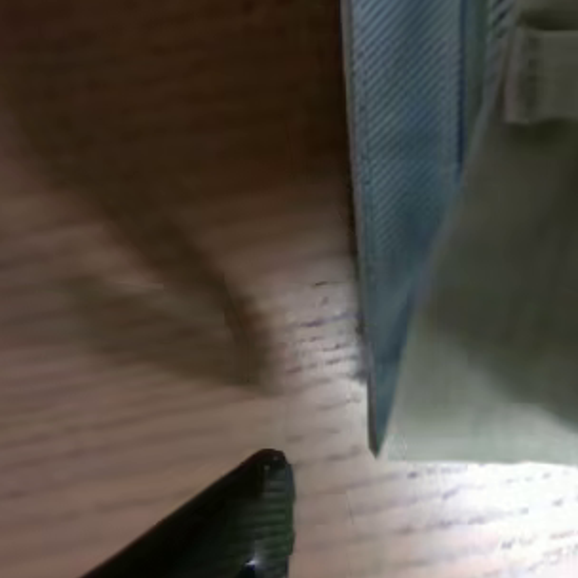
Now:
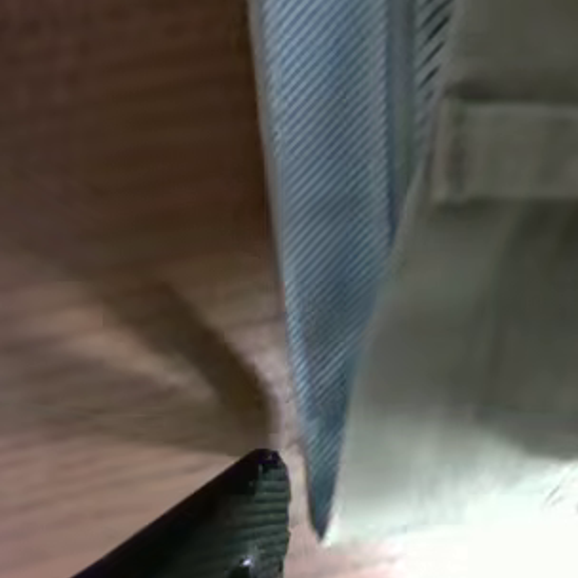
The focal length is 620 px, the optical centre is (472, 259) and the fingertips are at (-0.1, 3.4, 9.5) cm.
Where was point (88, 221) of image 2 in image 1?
[144, 159]
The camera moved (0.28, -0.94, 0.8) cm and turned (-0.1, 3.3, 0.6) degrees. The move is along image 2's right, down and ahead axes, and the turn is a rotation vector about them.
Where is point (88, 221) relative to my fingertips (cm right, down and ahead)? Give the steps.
Match in image 1: (144, 159)
Lens distortion: small
Corrected for the turn = (144, 159) rotated by (0.1, -3.3, -0.6) degrees = (96, 158)
Shift in y = 158 − 221 = -63 px
Pixels from centre = 158 − 259 = -101 px
Depth = (focal length × move down − pixels from centre × move ahead) ÷ shift = (620 × (-0.94) − (-101) × 0.8) ÷ (-63) = (-582.8 − (-80.8)) ÷ (-63) = -502 ÷ (-63) = 8.0 cm
Right of the camera = (x − centre x) × depth ÷ focal length = (88 − 472) × 8.0 ÷ 620 = -5.0 cm
Down from the camera = (y − centre y) × depth ÷ focal length = (221 − 259) × 8.0 ÷ 620 = -0.5 cm
Offset = (right, down, depth) − fingertips = (-5.0, -0.5, 8.0) − (-0.1, 3.4, 9.5) = (-4.9, -3.9, -1.5) cm
Between the fingers? no
